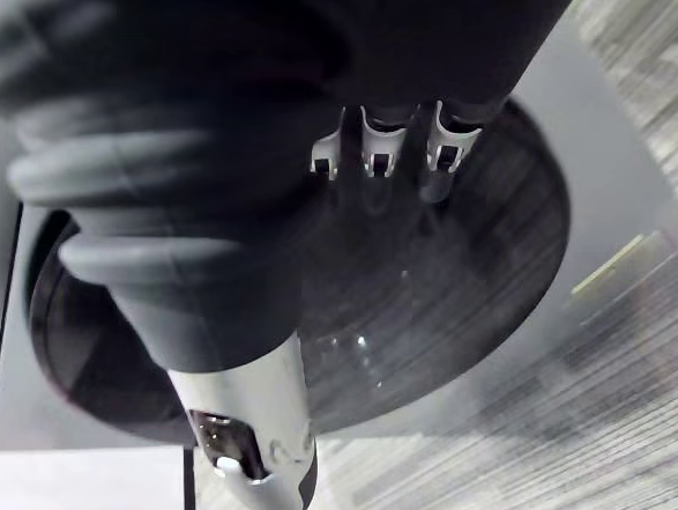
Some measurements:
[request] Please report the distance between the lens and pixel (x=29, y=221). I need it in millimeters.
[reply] Approx. 150 millimeters
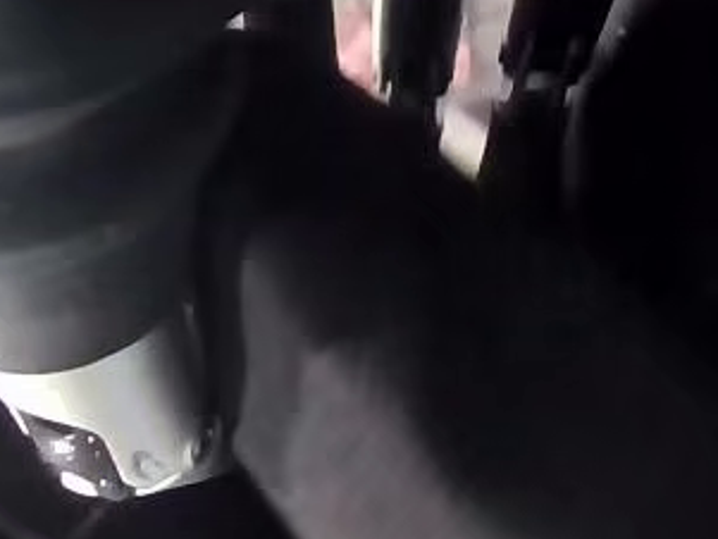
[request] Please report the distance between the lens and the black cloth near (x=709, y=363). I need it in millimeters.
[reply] Approx. 87 millimeters
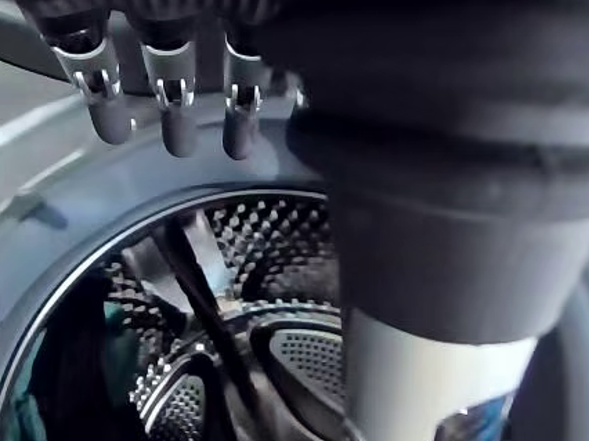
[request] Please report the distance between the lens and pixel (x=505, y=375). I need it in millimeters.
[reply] Approx. 77 millimeters
